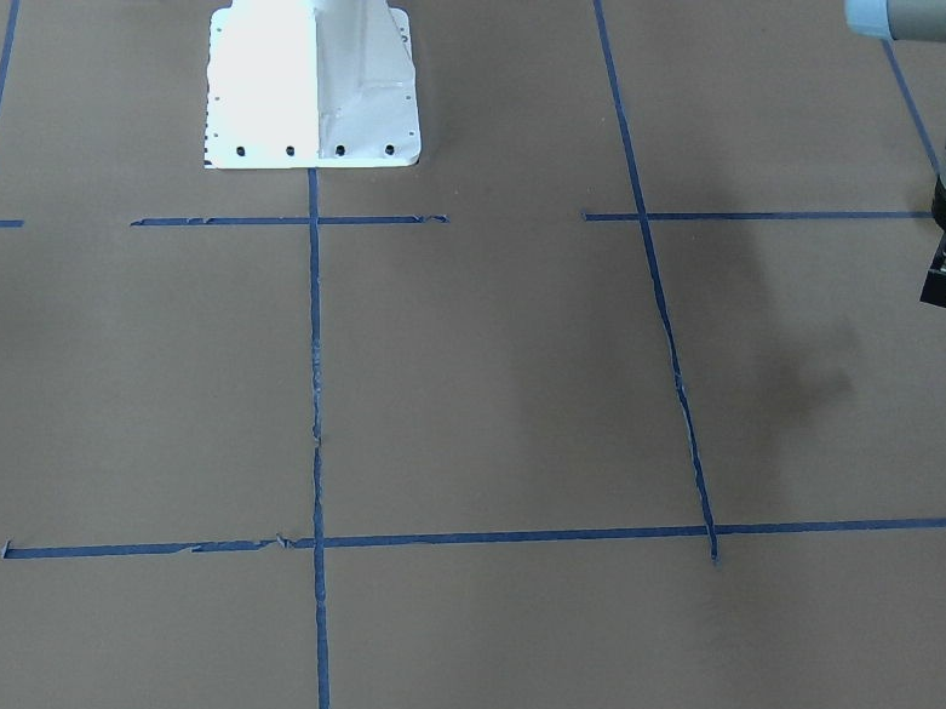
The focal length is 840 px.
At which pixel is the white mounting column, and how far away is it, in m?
(292, 84), 1.004 m
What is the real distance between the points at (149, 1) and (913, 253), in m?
1.03
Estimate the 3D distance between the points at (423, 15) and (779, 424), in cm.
71.2
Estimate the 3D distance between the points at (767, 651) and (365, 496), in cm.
41.9
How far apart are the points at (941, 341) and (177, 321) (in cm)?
87.7
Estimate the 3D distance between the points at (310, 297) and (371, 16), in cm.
34.4
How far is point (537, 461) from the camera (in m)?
0.88
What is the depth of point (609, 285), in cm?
97.3
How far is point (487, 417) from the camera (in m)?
0.89
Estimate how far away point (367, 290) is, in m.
0.96
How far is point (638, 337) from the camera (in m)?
0.95
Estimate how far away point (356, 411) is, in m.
0.89
